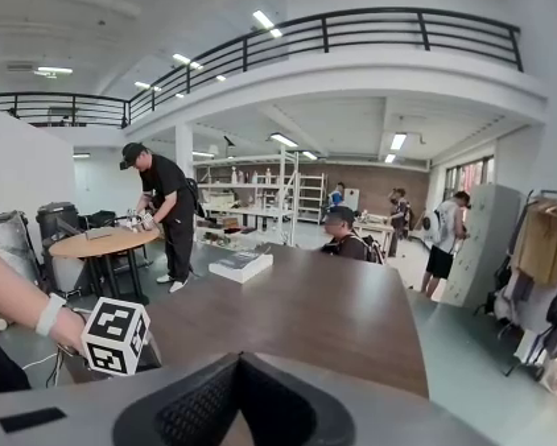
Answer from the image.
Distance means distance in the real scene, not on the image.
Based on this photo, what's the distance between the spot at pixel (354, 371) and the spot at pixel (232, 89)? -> 3.551 m.
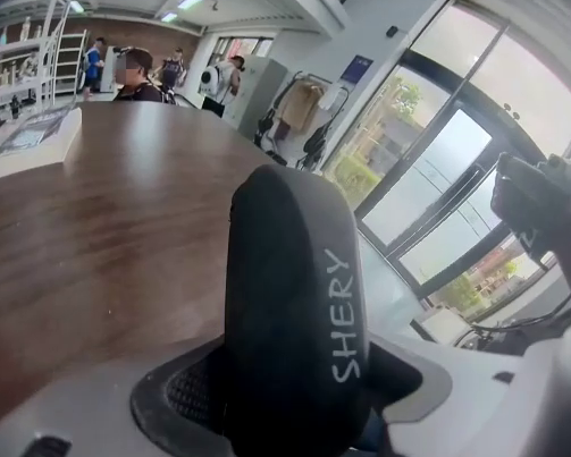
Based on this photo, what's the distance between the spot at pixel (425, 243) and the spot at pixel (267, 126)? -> 2.994 m.
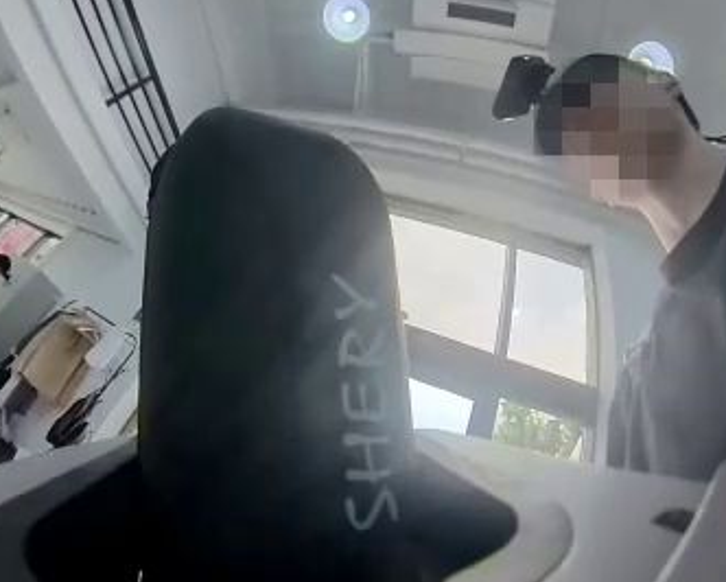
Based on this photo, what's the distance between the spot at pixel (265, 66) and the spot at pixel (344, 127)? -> 1.748 m.
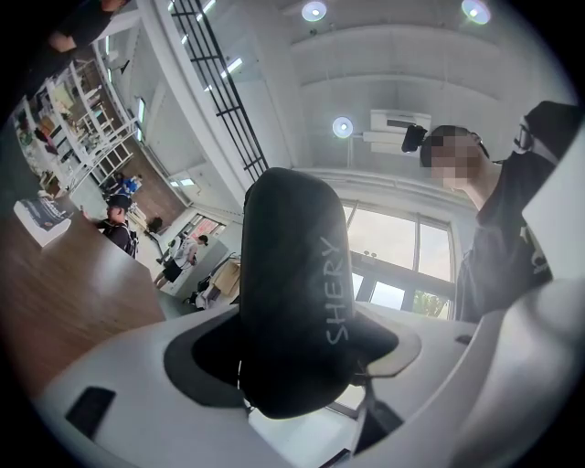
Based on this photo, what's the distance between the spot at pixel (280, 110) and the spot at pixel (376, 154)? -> 2.985 m.
